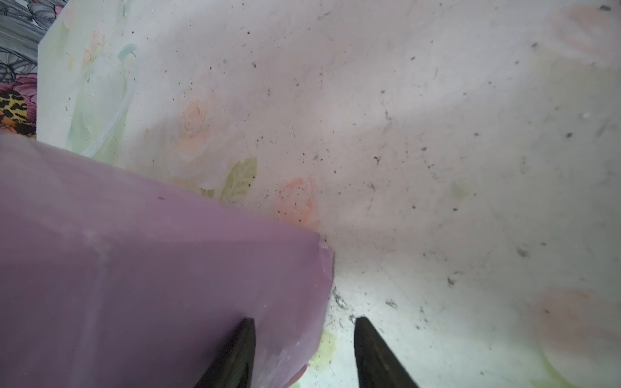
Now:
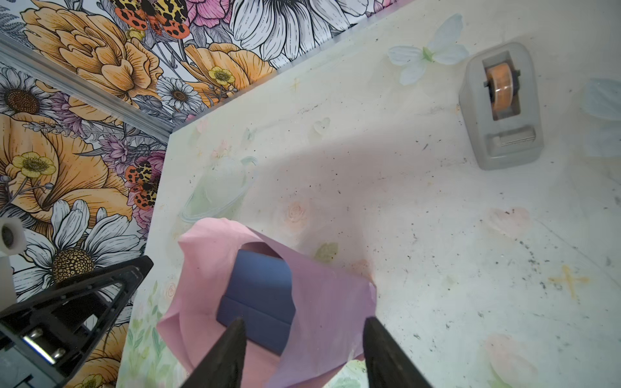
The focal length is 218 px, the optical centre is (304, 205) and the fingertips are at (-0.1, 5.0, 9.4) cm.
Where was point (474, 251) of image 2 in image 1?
[516, 119]
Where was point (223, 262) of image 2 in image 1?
out of view
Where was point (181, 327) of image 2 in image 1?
out of view
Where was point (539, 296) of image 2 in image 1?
out of view
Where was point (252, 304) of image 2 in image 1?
out of view
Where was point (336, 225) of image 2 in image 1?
[253, 127]
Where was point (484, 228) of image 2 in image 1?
[542, 60]
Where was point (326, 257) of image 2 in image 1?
[240, 186]
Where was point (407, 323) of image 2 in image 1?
[374, 281]
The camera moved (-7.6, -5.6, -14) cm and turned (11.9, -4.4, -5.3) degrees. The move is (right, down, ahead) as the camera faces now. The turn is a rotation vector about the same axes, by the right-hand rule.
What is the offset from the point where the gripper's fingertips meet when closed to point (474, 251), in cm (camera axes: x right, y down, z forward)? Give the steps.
Match in image 1: (516, 119)
Lens distortion: small
Corrected for the turn = (516, 119) rotated by (-11.9, 4.4, 5.3) degrees = (544, 184)
Disparity in x = 544 - 474 = 70 px
Pixels from centre = 544 - 304 = 240 px
Depth = (focal length · move right - pixels from centre · move ahead) / disparity = (218 · (-7.6) - 240 · (-14)) / 70 = (-1656.8 - (-3360)) / 70 = 1703.2 / 70 = 24.3 cm
Right of the camera ≈ 19.1 cm
Down from the camera ≈ 4.8 cm
Offset = (right, down, depth) - fingertips = (19.1, 4.8, 24.3) - (-0.1, 5.0, 9.4) = (19.2, -0.2, 14.9) cm
Would closing now pinch that exact spot? no
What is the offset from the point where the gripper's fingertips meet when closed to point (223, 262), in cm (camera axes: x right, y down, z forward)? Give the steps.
Match in image 1: out of view, so can't triangulate
Estimated depth ≈ 23.2 cm
Right of the camera ≈ -8.6 cm
Down from the camera ≈ 5.7 cm
Offset = (right, down, depth) - fingertips = (-8.6, 5.7, 23.2) - (-0.1, 5.0, 9.4) = (-8.5, 0.7, 13.8) cm
Would closing now pinch that exact spot? no
